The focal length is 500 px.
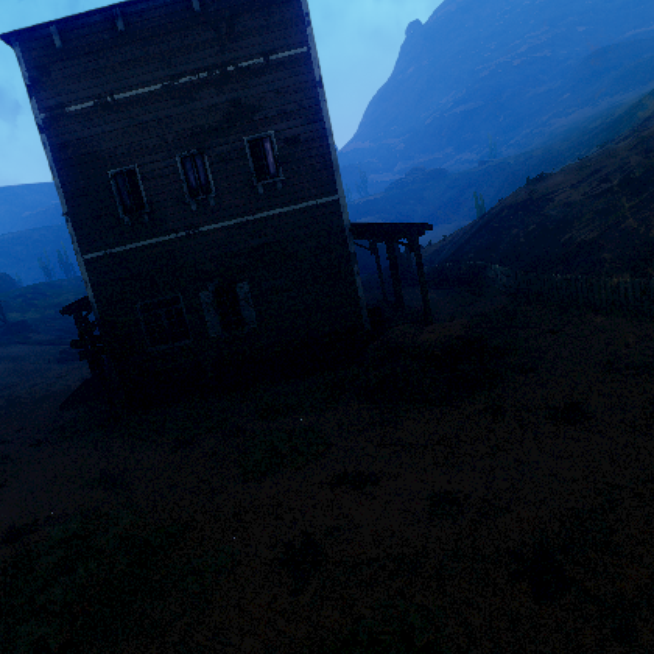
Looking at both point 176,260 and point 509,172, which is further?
point 509,172

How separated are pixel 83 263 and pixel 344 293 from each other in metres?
7.85

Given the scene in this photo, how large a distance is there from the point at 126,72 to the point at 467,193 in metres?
74.7

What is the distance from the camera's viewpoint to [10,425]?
1701 cm

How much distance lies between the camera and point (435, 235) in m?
77.1

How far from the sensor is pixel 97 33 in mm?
13566

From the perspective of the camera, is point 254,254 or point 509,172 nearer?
point 254,254

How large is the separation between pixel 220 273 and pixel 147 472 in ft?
22.0

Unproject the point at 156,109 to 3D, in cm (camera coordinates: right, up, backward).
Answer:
(-483, 609, -1396)

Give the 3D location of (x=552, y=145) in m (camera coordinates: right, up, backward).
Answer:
(31.82, 25.84, -77.33)

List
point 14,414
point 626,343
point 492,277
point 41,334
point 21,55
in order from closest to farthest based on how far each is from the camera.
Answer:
point 626,343, point 21,55, point 14,414, point 492,277, point 41,334

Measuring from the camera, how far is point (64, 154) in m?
13.8

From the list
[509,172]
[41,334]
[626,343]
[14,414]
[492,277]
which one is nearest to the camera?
[626,343]

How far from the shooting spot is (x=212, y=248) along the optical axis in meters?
14.6

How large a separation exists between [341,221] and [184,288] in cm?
506

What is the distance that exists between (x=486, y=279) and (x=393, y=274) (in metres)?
8.43

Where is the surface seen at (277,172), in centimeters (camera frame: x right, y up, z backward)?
(-148, 448, -1471)

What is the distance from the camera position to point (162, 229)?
14399mm

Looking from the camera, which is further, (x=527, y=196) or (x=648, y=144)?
(x=527, y=196)

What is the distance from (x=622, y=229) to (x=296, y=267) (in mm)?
12586

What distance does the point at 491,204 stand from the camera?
250 ft

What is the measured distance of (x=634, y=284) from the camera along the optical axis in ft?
44.6

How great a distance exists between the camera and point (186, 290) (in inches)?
579
